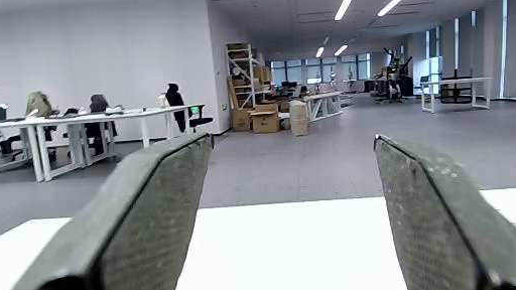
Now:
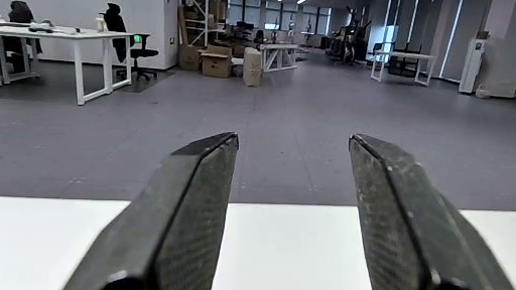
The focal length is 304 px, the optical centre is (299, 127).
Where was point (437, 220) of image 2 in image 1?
on the gripper
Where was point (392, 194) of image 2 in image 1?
on the gripper
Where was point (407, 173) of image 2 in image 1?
on the gripper
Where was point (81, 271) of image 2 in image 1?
on the gripper
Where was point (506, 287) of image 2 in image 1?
on the gripper
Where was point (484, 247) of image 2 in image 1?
on the gripper
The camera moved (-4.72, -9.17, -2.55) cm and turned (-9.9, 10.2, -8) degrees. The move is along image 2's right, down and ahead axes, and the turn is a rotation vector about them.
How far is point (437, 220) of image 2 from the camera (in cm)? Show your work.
Same point in image 1: it moves with the camera, so can't triangulate
Depth by eye ≈ 5.8 cm
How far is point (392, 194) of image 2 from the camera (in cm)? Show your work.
Same point in image 1: it moves with the camera, so can't triangulate
Depth by eye ≈ 6.4 cm
